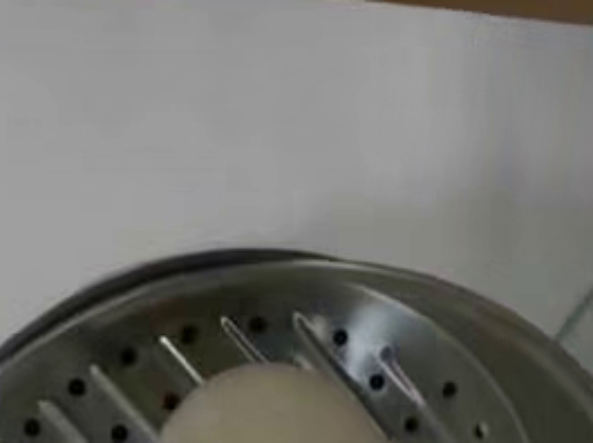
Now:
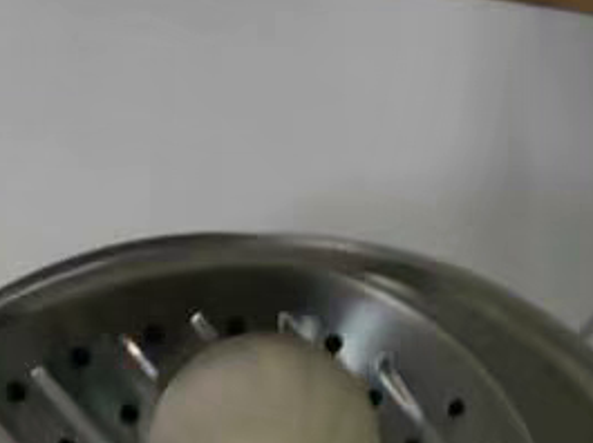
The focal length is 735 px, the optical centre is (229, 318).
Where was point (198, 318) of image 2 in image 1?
[225, 320]
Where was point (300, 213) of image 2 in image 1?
[311, 214]
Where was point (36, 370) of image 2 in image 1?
[93, 368]
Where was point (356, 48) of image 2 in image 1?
[358, 60]
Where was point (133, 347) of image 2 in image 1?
[171, 347]
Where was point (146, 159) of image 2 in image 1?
[170, 171]
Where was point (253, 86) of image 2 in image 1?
[265, 99]
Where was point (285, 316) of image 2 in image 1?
[298, 315]
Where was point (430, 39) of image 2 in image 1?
[426, 49]
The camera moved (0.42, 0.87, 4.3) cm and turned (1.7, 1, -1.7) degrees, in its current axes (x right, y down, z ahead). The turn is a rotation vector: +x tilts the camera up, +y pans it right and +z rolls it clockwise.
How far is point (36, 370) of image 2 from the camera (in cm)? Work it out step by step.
Match in image 1: (93, 368)
Lens distortion: small
With the camera's turn undone = (93, 368) rotated by (-1.7, -1, 1.7) degrees = (78, 386)
Disparity in x = 78 − 36 = 42 px
Pixels from centre = 78 − 229 = -151 px
Depth = (focal length × move right − pixels from centre × move ahead) / disparity = (735 × 0.42 − (-151) × 4.3) / 42 = (308.7 − (-649.3)) / 42 = 958 / 42 = 22.8 cm
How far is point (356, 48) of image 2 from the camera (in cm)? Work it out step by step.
Match in image 1: (358, 60)
Lens distortion: small
With the camera's turn undone = (358, 60) rotated by (-1.7, -1, 1.7) degrees = (351, 89)
Disparity in y = 89 − 48 = 41 px
Pixels from centre = 89 − 318 = -229 px
Depth = (focal length × move down − pixels from centre × move ahead) / disparity = (735 × 0.87 − (-229) × 4.3) / 41 = (639.45 − (-984.7)) / 41 = 1624.15 / 41 = 39.6 cm
